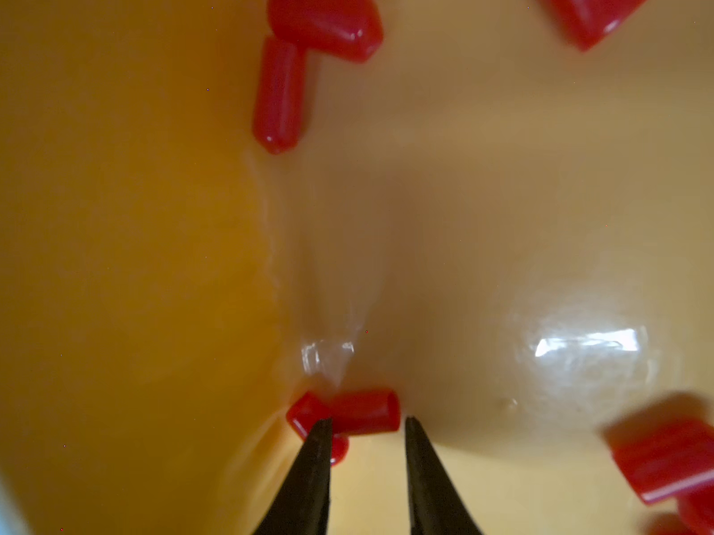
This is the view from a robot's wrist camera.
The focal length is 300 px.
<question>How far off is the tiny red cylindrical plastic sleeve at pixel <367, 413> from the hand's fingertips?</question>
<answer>0.007 meters</answer>
